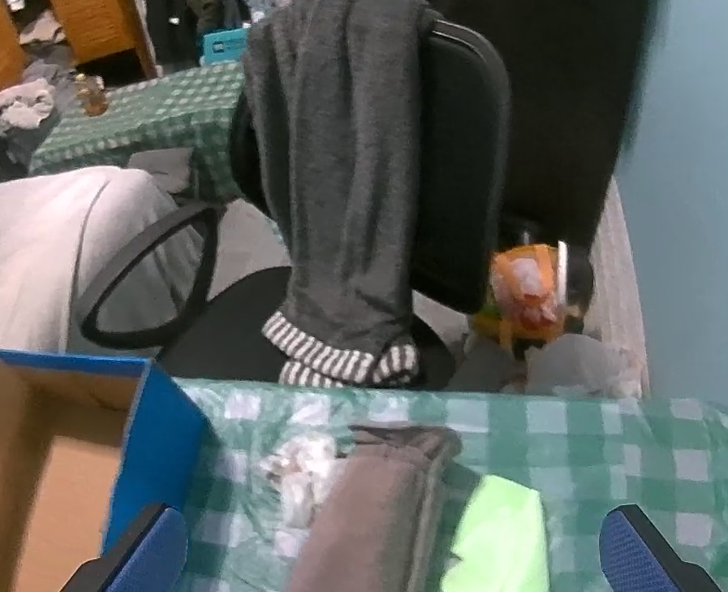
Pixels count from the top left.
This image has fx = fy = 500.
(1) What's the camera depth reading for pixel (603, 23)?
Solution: 73.7cm.
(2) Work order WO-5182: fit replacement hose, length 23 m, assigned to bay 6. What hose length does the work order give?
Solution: 23 m
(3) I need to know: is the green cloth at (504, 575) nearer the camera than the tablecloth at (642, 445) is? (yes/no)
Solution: Yes.
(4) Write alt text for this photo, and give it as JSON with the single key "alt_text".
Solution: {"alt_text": "Folded cloth and a bright green item on a checked table cover, with a grey garment hanging over a black office chair behind"}
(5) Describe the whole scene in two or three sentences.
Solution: In front is a table with a green and white checked cover, with an open cardboard box with blue outer sides, a folded brownish-grey cloth, a crumpled whitish item and a bright green item on it. Behind it stands a black office chair with a dark grey garment with striped cuffs draped over its back. Farther back are another checked cover, a pale draped shape on the left, some bags on the floor and a light blue wall on the right.
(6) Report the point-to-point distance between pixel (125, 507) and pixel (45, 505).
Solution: 20.1cm.
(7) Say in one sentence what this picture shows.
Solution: A gripper's view of a table with a green and white checked cover, holding a folded brownish-grey cloth, a bright green item and a blue-edged box, with a black office chair behind it.
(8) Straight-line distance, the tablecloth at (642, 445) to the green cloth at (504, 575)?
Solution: 16.7cm.
